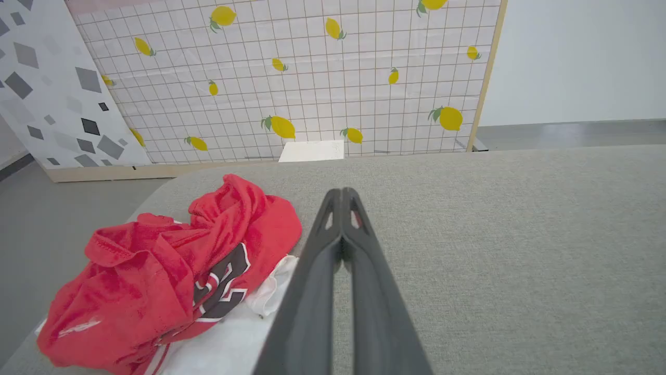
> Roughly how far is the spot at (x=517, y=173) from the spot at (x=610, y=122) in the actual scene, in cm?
Somewhere around 123 cm.
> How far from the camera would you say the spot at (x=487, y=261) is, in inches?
Looks like 9 in.
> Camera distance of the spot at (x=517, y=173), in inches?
Somewhere near 14 in.
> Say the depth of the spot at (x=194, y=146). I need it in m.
0.98 m, roughly.
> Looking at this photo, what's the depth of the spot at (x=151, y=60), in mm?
It's roughly 788 mm from the lens.
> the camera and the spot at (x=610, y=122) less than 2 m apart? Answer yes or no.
yes
